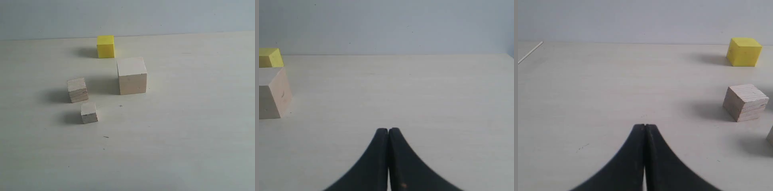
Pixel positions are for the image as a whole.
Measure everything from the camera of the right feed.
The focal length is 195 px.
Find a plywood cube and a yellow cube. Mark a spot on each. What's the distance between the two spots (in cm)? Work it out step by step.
Plywood cube: pixel (745, 102), depth ≈ 34.0 cm
Yellow cube: pixel (743, 52), depth ≈ 51.1 cm
Difference across the image ≈ 14.4 cm
Depth difference = 51.1 - 34.0 = 17.1 cm
Distance = sqrt(difference across the image^2 + depth difference^2) = sqrt(14.4^2 + 17.1^2) = 22.4 cm
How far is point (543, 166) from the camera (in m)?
0.293
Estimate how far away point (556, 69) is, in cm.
52.6
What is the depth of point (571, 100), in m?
0.419
